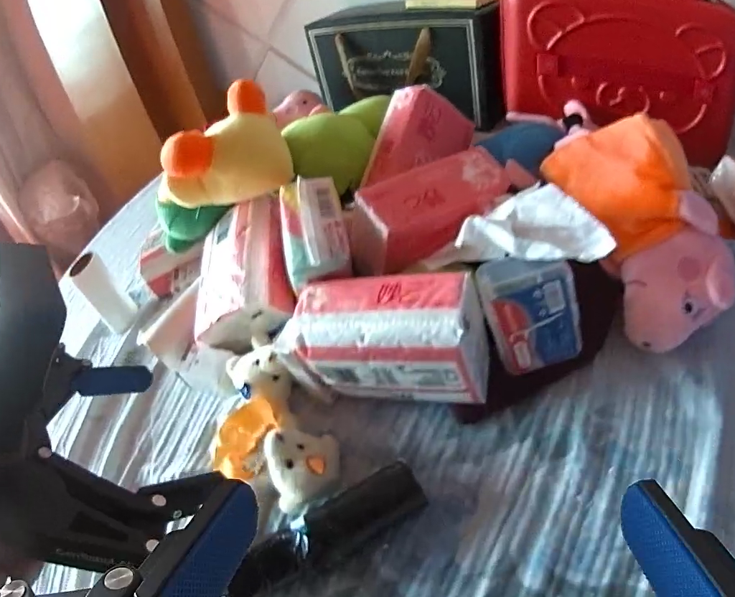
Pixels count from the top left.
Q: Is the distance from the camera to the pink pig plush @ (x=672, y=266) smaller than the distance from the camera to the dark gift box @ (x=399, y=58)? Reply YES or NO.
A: YES.
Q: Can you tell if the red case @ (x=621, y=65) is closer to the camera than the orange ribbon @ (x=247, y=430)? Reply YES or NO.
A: NO.
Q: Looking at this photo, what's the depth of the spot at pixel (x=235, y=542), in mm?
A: 96mm.
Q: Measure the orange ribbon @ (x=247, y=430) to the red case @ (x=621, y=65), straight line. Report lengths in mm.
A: 514mm.
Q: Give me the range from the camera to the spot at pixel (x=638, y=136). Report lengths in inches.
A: 10.8in.
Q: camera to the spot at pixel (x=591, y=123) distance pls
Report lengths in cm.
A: 43.6cm.
